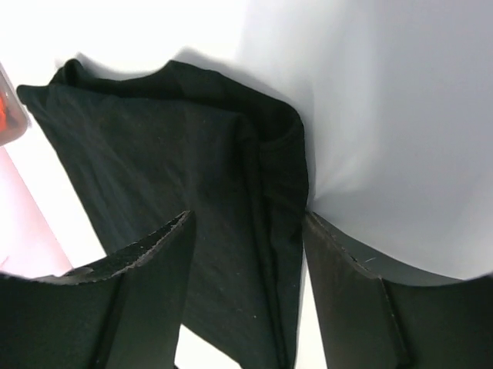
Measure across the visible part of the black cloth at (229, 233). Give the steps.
Actual span ≈ 21.2 cm
Edge pixels: (142, 78), (295, 350)
Span in pixels = √((295 − 142)² + (350 − 78)²) = 312 px
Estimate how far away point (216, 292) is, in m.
0.227
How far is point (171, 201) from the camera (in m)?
0.198
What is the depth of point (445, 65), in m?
0.094
